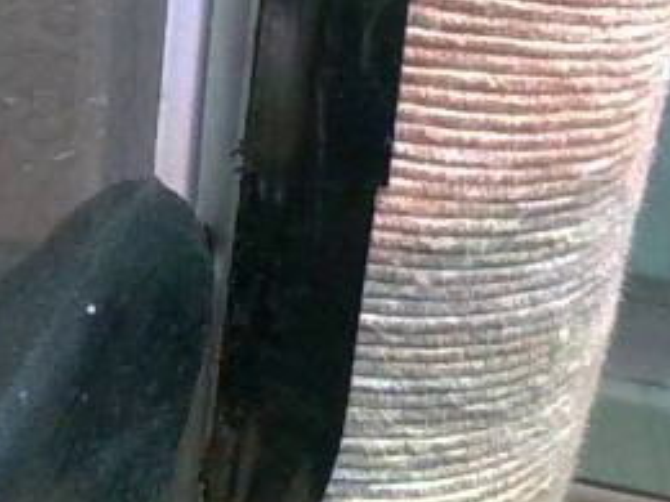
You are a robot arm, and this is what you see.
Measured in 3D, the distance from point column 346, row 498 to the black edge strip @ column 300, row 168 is 34 mm.
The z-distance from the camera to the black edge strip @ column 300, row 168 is 92 mm.
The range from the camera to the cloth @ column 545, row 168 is 95 mm.
